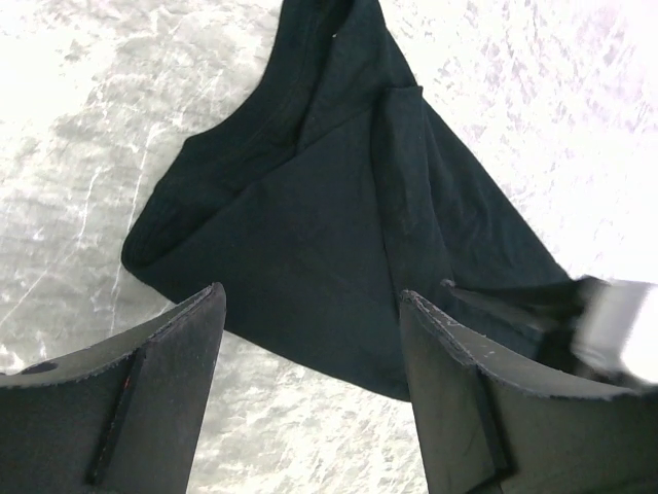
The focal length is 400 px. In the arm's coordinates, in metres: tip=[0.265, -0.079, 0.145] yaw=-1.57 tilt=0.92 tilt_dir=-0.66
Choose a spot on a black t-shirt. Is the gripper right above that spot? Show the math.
Black t-shirt: pixel (334, 196)
Spot straight below the gripper: (195, 247)
Error right in the picture ~ 0.107 m
Error up in the picture ~ 0.027 m
Picture right, in the arm's axes = (cos(yaw), sin(yaw)) = (cos(-1.57), sin(-1.57)) = (0.001, -1.000)
Picture up, in the arm's axes = (-sin(yaw), cos(yaw)) = (1.000, 0.001)
Move = error right * picture right + error up * picture up = 0.107 * (0.001, -1.000) + 0.027 * (1.000, 0.001) = (0.027, -0.107) m
Target = tip + move = (0.265, -0.079) + (0.027, -0.107) = (0.292, -0.186) m
Length of the move = sqrt(0.027**2 + (-0.107)**2) = 0.110 m
Lined up (within 0.02 m)? 0.110 >= 0.02, so no
